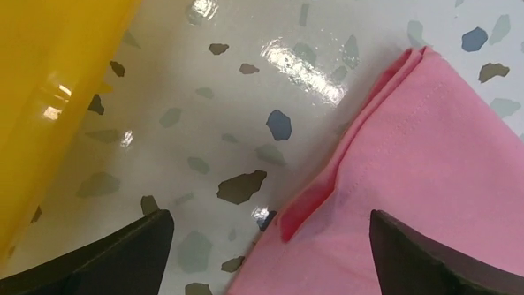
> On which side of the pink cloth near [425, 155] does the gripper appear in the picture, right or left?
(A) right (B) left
B
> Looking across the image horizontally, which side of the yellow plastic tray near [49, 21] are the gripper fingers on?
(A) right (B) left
A
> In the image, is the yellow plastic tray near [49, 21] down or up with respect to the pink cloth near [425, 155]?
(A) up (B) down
A
